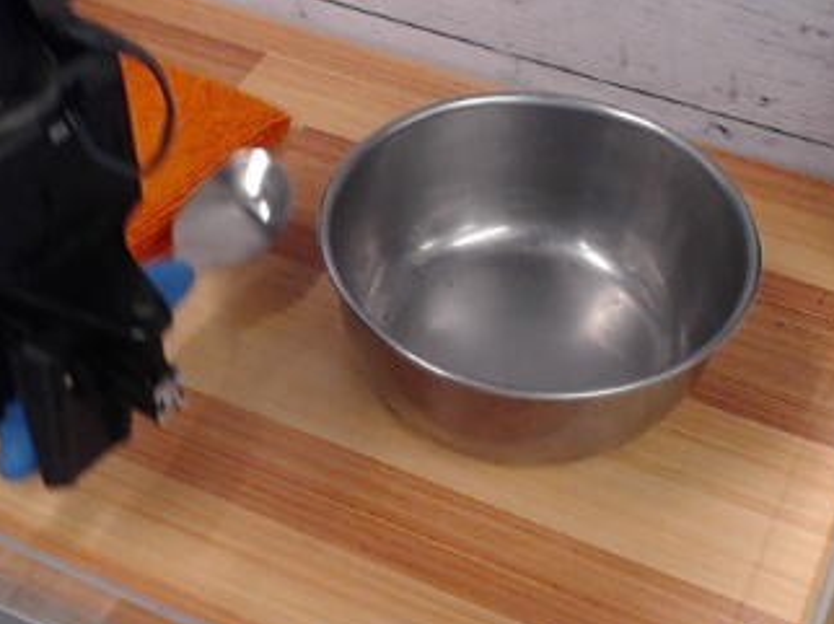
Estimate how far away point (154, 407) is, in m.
0.365
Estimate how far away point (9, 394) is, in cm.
42.3
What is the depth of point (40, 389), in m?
0.376
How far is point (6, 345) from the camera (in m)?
0.414
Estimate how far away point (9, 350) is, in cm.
41.6
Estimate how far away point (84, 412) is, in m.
0.380
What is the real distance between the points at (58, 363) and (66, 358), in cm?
0.2
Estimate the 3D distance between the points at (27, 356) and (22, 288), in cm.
1.8
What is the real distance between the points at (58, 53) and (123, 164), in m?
0.034
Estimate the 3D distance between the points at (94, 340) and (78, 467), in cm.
4.0
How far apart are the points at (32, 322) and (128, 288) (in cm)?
3.4
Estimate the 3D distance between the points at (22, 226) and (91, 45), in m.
0.044
